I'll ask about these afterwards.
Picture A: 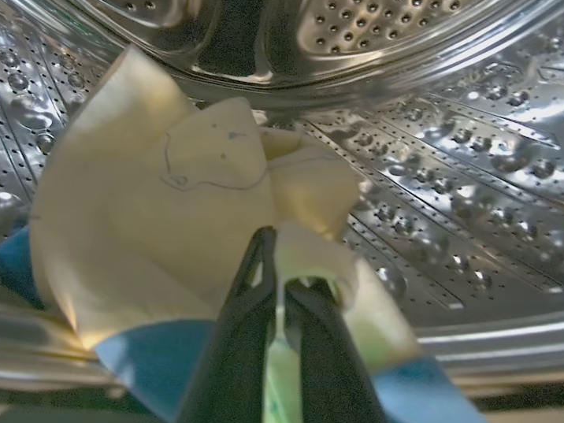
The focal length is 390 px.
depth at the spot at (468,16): 0.30m
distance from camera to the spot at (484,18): 0.29m
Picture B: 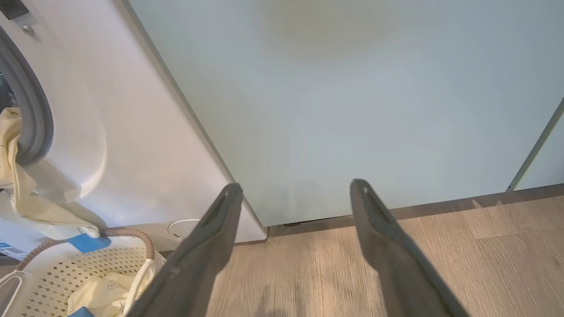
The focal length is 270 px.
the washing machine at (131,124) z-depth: 0.30m
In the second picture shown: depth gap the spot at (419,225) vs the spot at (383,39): 0.27m
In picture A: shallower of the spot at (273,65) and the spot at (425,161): the spot at (425,161)
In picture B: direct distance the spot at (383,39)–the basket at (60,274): 0.70m
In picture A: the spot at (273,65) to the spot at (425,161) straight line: 0.16m
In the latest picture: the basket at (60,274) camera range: 0.53m
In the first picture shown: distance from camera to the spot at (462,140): 0.28m
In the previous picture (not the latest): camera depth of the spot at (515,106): 0.26m
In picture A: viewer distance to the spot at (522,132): 0.25m
